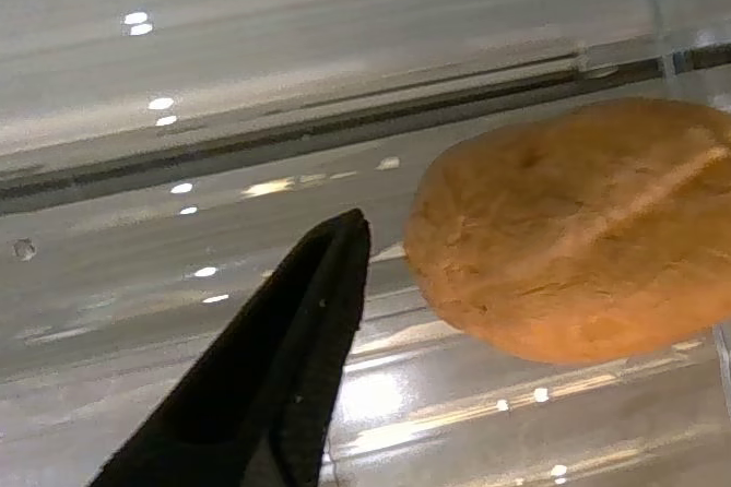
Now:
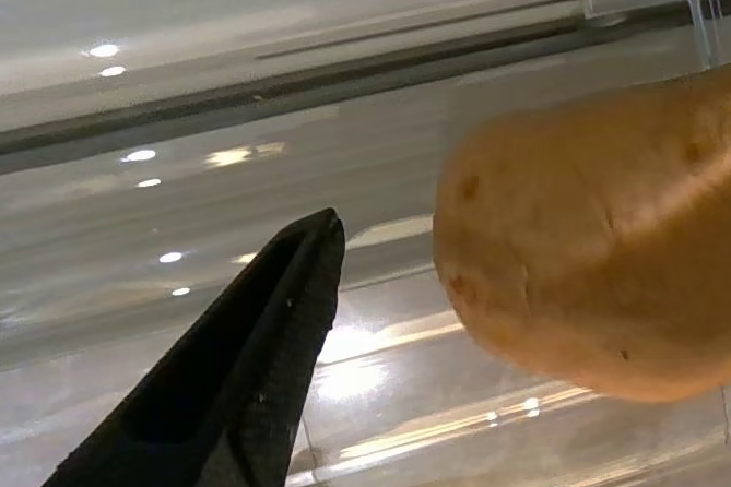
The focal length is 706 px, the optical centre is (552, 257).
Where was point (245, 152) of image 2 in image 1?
[291, 181]
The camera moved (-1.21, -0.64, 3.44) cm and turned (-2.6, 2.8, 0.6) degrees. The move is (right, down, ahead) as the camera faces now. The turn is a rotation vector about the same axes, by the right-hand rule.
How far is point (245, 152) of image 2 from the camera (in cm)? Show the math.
Same point in image 1: (291, 181)
Lens distortion: small
With the camera's turn undone = (291, 181) rotated by (2.6, -2.8, -0.6) degrees = (248, 150)
Disparity in x = 248 - 245 = 3 px, too small to triangulate
Depth by eye ≈ 19.0 cm
